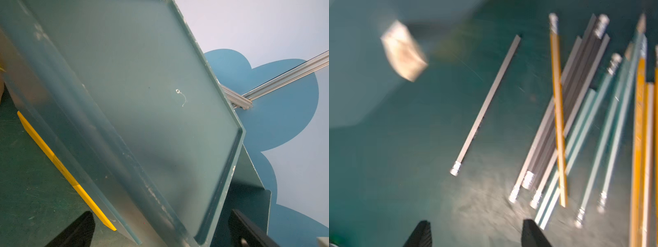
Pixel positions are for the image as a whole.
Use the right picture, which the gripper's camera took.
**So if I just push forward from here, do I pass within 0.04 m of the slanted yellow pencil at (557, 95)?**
no

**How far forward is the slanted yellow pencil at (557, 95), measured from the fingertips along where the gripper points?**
~0.167 m

